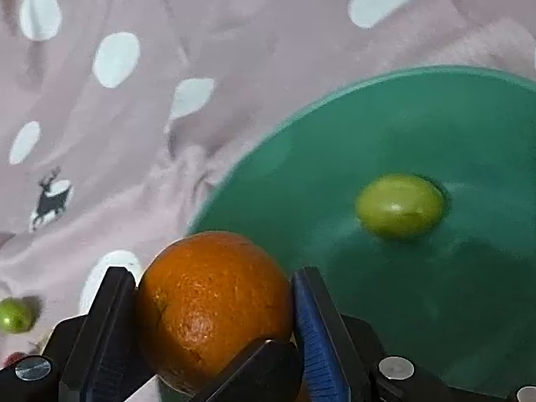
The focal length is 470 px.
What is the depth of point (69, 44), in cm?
61.6
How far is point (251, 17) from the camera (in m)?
0.467
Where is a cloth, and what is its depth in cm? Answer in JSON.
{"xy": [293, 14], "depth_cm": 43.2}
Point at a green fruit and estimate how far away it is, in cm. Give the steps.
Pixel: (397, 207)
Opposite edges: (399, 239), (403, 174)
Size in pixels = √((403 − 399)² + (239 − 174)²) = 65 px
True size ≈ 3.4 cm
Distance from the camera = focal length × true size ÷ size in pixels = 470 × 3.4 ÷ 65 = 24.6 cm
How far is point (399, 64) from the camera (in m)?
0.321
